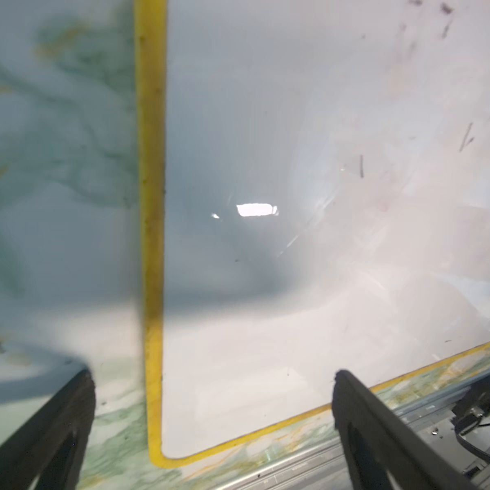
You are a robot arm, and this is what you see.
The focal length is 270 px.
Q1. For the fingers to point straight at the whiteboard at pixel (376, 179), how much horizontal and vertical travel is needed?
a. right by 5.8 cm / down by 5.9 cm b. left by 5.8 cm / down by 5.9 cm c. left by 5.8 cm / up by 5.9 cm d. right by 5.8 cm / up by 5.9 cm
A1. d

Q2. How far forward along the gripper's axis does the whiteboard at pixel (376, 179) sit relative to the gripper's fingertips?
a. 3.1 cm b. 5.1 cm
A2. a

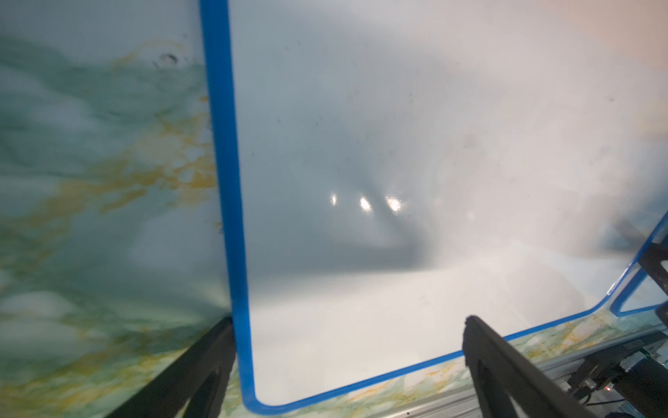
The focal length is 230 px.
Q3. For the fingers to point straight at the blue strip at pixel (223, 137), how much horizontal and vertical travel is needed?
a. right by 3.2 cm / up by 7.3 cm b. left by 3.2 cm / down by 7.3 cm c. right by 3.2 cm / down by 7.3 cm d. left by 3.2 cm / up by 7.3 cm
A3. d

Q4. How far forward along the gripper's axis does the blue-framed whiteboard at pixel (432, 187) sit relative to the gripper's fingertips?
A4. 1.8 cm

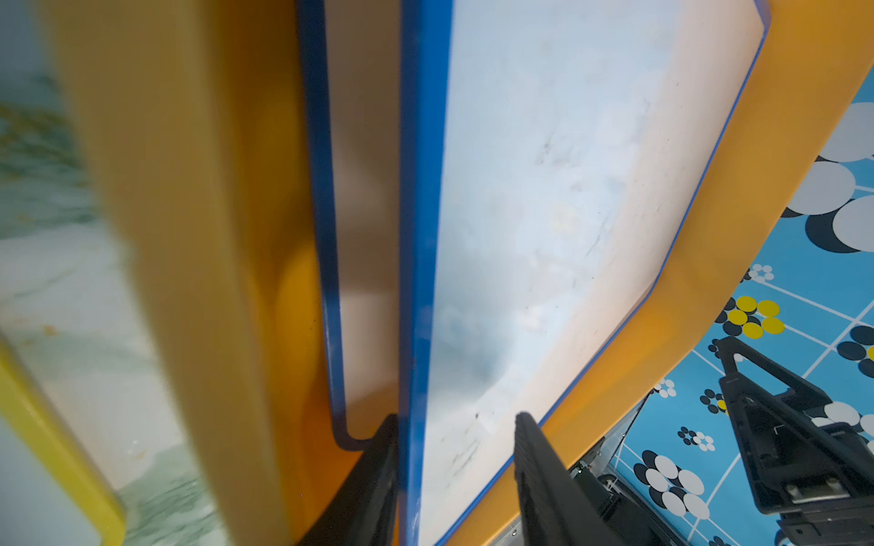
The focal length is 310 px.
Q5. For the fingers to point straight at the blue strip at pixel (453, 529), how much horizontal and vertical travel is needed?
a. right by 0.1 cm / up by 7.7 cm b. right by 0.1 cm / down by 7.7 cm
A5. b

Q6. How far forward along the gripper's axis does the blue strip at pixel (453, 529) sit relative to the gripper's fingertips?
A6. 0.8 cm

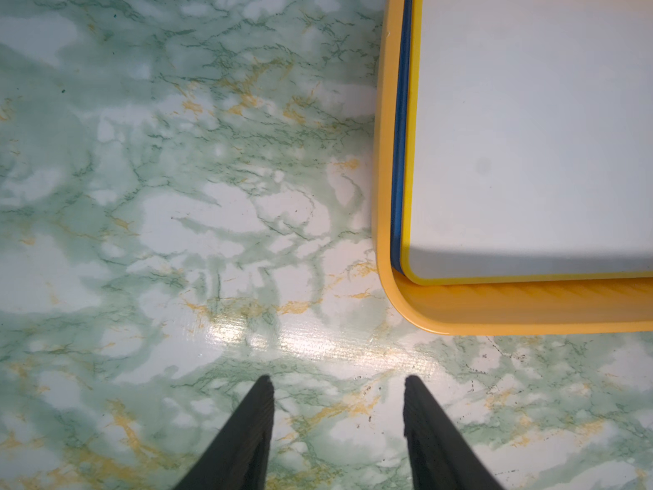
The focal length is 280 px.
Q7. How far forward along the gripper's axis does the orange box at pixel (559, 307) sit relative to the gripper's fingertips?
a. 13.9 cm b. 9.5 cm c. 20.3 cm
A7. b

